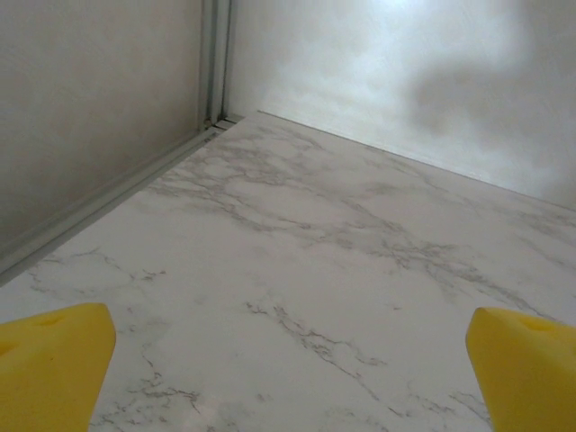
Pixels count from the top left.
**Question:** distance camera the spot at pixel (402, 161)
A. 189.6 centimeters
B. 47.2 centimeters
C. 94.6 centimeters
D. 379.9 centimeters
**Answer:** B

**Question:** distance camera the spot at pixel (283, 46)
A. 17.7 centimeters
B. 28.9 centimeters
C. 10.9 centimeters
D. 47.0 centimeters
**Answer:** D

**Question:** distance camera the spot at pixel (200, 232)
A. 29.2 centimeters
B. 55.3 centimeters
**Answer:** A

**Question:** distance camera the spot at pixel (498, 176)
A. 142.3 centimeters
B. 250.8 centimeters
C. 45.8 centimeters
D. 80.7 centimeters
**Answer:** C

